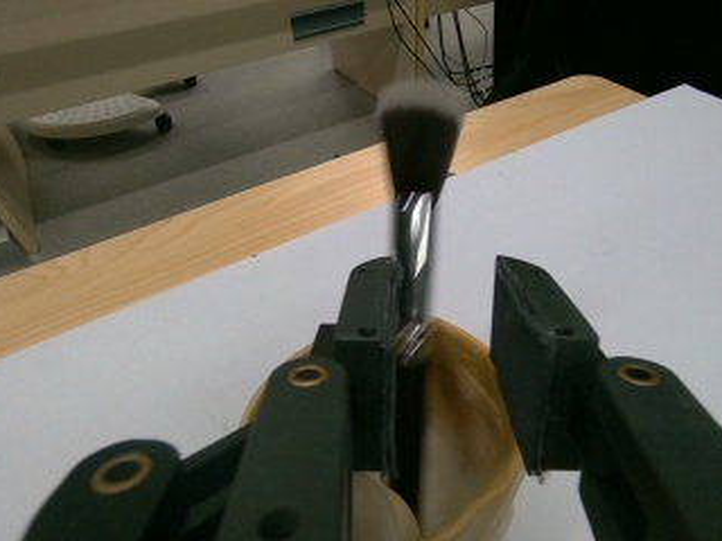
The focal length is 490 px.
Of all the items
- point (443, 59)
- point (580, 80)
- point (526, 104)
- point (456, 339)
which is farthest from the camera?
point (443, 59)

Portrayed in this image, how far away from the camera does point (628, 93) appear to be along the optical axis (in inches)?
17.74

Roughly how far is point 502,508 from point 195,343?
183 millimetres

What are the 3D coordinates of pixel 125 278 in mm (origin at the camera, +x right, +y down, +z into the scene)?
(-147, 5, 318)

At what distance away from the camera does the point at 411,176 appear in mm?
123

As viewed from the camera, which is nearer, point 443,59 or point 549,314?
point 549,314

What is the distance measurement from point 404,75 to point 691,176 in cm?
136.3

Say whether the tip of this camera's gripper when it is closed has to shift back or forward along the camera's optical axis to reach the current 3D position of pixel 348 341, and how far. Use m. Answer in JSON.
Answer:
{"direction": "back", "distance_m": 0.036}

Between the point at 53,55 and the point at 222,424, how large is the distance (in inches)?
46.67

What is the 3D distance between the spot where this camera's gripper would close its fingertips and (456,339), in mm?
35

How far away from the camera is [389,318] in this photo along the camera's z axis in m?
0.087

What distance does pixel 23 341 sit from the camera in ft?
0.942

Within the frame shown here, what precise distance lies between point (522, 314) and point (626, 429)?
0.031m

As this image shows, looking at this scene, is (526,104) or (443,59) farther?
(443,59)

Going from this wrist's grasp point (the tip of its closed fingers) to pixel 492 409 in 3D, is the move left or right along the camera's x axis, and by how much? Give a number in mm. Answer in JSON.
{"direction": "right", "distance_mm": 18}

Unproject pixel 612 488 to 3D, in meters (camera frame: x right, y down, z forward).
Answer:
(0.035, 0.030, 0.065)

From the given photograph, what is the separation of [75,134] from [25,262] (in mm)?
504

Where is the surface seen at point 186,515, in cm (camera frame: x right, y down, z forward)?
(-2.2, 3.1, 6.2)

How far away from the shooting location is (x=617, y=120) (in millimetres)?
376

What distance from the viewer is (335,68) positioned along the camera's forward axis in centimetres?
202.5

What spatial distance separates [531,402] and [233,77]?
2.162 m

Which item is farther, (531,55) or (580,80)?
(531,55)

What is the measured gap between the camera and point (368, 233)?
301mm

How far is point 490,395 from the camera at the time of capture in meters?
0.133

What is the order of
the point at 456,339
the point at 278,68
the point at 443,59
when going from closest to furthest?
1. the point at 456,339
2. the point at 443,59
3. the point at 278,68

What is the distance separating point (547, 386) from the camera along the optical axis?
7.7cm

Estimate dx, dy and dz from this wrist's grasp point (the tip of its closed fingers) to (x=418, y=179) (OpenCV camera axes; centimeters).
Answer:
(-0.3, -3.0, 1.1)
